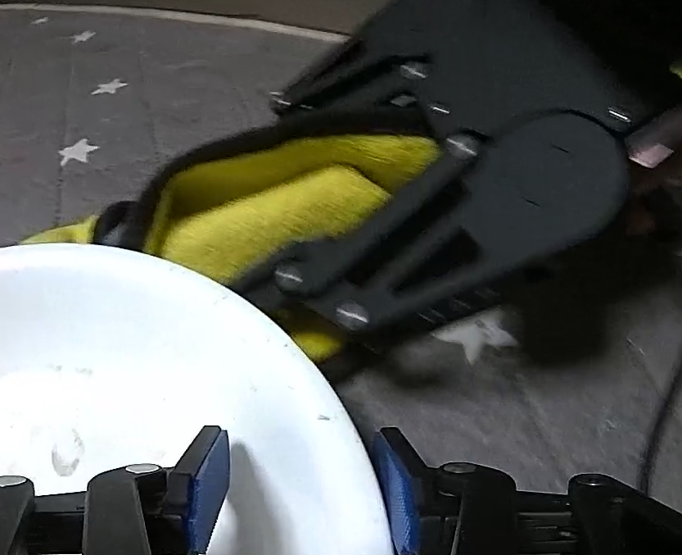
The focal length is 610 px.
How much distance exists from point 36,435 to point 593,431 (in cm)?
16.3

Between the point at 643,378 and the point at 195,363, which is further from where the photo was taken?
the point at 643,378

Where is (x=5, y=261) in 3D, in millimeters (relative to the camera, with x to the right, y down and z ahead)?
(-94, -5, 153)

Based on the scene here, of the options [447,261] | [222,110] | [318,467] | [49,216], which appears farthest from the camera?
[222,110]

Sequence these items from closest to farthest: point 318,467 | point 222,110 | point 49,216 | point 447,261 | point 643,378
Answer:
point 318,467
point 447,261
point 643,378
point 49,216
point 222,110

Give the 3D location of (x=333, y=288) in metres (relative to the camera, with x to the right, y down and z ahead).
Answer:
(-0.002, 0.003, 0.151)

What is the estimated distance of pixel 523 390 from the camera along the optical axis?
0.18 metres

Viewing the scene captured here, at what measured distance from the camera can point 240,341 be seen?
138 millimetres

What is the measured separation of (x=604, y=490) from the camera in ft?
0.29

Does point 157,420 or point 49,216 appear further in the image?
point 49,216

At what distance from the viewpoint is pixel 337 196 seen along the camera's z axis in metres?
0.16

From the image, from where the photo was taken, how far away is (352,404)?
0.18 m

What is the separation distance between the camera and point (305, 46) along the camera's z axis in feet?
1.15

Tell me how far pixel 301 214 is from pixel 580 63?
0.276 ft

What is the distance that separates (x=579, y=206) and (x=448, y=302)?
0.04 meters

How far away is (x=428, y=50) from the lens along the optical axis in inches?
6.62

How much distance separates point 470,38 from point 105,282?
12.2 centimetres

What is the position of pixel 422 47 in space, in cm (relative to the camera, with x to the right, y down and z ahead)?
(2.5, -6.7, 17.0)

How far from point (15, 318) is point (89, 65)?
0.822 ft

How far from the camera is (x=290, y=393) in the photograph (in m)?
0.13

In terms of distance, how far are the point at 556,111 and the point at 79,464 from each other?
0.506ft

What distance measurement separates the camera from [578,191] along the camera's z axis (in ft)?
0.43

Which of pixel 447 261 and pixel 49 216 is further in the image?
pixel 49 216
